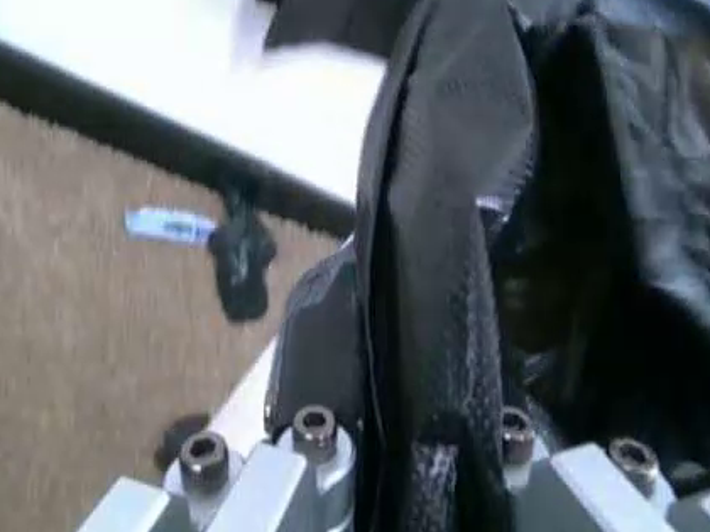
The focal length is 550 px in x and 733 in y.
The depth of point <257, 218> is 633 millimetres.
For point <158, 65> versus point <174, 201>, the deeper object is point <174, 201>.
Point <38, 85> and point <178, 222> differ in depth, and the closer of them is point <38, 85>.
